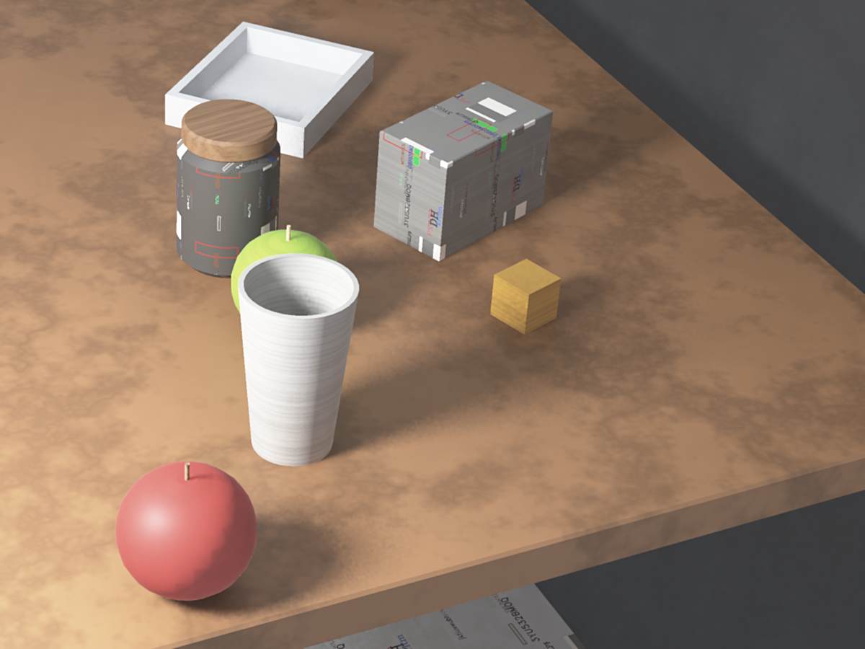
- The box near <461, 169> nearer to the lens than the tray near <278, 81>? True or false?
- true
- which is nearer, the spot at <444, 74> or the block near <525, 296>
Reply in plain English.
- Between the block near <525, 296> and the spot at <444, 74>, the nearer to the camera turns out to be the block near <525, 296>.
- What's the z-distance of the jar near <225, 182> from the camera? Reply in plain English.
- From where the picture was taken, the jar near <225, 182> is about 1.40 m away.
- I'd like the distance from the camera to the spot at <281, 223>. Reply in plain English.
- The estimated depth of the spot at <281, 223> from the camera is 1.51 m.
